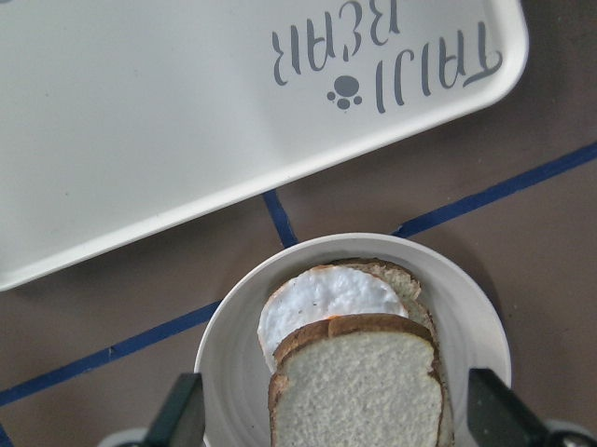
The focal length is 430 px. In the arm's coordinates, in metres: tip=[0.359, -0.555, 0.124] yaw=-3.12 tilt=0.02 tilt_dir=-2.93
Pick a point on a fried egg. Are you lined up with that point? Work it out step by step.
Fried egg: pixel (316, 298)
Spot straight below the gripper: (317, 302)
Gap right in the image ≈ 0.000 m
Gap up in the image ≈ 0.002 m
Image right, in the arm's axes = (cos(yaw), sin(yaw)) = (cos(-3.12), sin(-3.12)) = (-1.000, -0.022)
Image up, in the arm's axes = (-sin(yaw), cos(yaw)) = (0.022, -1.000)
Move = gap right × image right + gap up × image up = 0.000 × (-1.000, -0.022) + 0.002 × (0.022, -1.000) = (0.000, -0.002) m
New position = tip + move = (0.359, -0.555) + (0.000, -0.002) = (0.359, -0.557) m
Length of the move = √(0.000² + (-0.002)²) = 0.002 m
Lined up (within 0.02 m)? 0.002 < 0.02, so yes
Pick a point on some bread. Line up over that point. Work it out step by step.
Bread: pixel (359, 386)
Spot straight below the gripper: (317, 302)
Gap right in the image ≈ 0.023 m
Gap up in the image ≈ -0.046 m
Image right, in the arm's axes = (cos(yaw), sin(yaw)) = (cos(-3.12), sin(-3.12)) = (-1.000, -0.022)
Image up, in the arm's axes = (-sin(yaw), cos(yaw)) = (0.022, -1.000)
Move = gap right × image right + gap up × image up = 0.023 × (-1.000, -0.022) + (-0.046) × (0.022, -1.000) = (-0.024, 0.045) m
New position = tip + move = (0.359, -0.555) + (-0.024, 0.045) = (0.335, -0.510) m
Length of the move = √((-0.024)² + 0.045²) = 0.051 m
Lined up already (within 0.02 m)? 0.051 ≥ 0.02, so no
